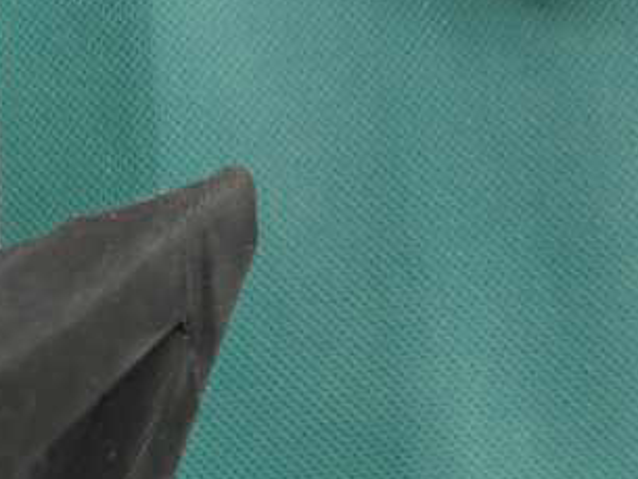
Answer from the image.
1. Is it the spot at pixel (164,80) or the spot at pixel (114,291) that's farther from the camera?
The spot at pixel (164,80) is the farther one.
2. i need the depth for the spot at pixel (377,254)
I'd estimate 0.224 m.
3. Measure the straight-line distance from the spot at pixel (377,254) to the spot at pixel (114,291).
It's about 0.105 m.
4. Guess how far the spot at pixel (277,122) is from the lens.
Around 0.229 m.
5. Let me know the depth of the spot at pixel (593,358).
About 0.217 m from the camera.
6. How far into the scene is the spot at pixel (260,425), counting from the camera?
Roughly 0.225 m.
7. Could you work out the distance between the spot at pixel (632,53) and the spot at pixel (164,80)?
It's about 0.081 m.
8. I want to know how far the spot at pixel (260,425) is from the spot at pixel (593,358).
About 0.056 m apart.
